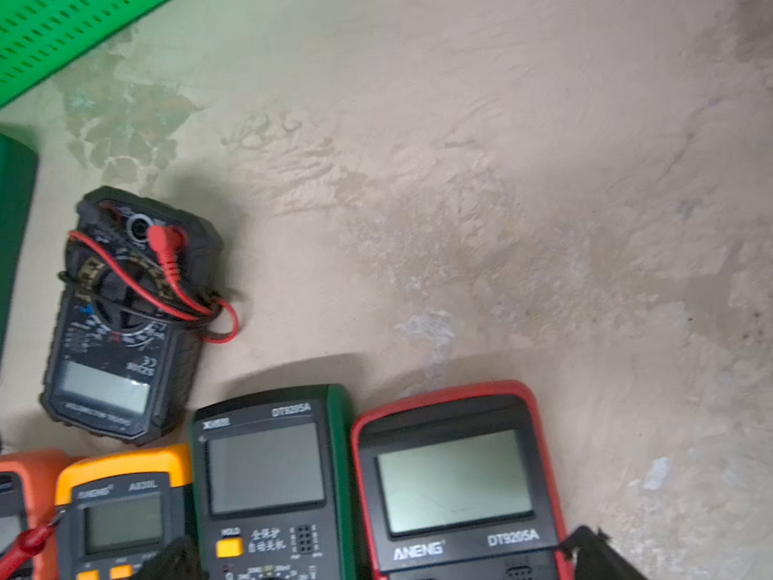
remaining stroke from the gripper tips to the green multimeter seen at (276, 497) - 0.073 metres
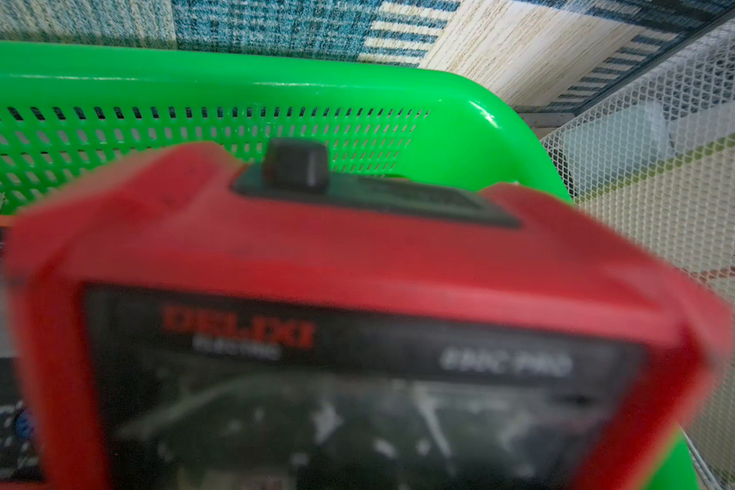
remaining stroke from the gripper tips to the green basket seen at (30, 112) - 0.061 metres
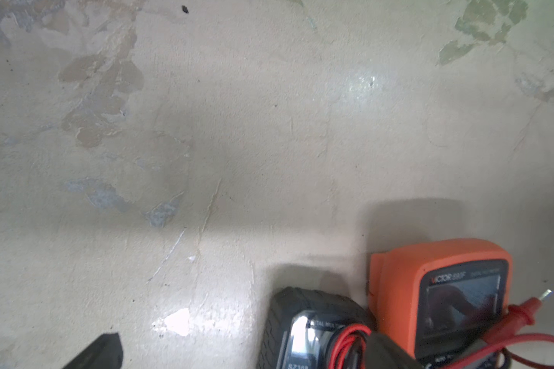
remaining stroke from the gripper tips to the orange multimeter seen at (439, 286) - 0.051 metres
